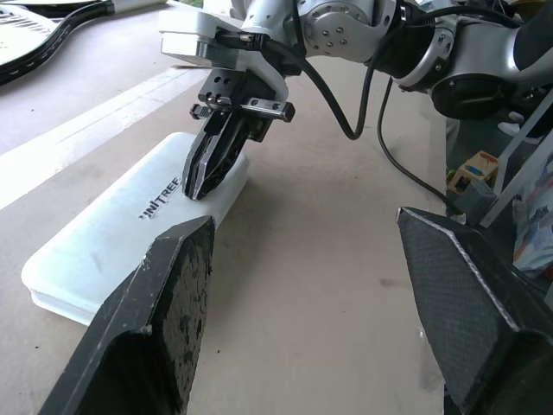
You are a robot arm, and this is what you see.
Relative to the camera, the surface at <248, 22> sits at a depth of 26.4cm.
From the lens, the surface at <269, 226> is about 28.3cm away.
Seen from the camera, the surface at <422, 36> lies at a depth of 27.5cm.
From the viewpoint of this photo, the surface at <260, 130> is 27.8cm away.
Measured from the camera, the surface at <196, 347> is 7.9cm away.
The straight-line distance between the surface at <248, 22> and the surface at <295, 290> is 20.8cm.
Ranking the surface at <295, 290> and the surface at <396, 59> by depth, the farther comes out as the surface at <396, 59>.
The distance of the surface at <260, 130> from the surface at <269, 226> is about 7.9cm.
